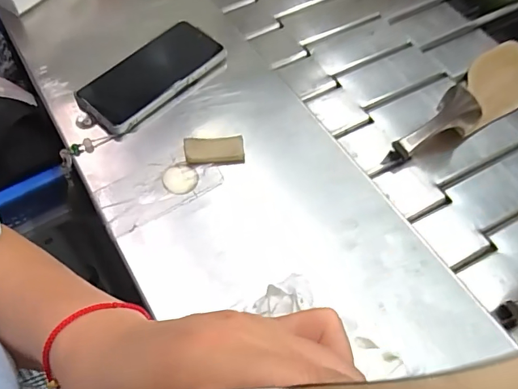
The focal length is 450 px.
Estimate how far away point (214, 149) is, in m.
0.450
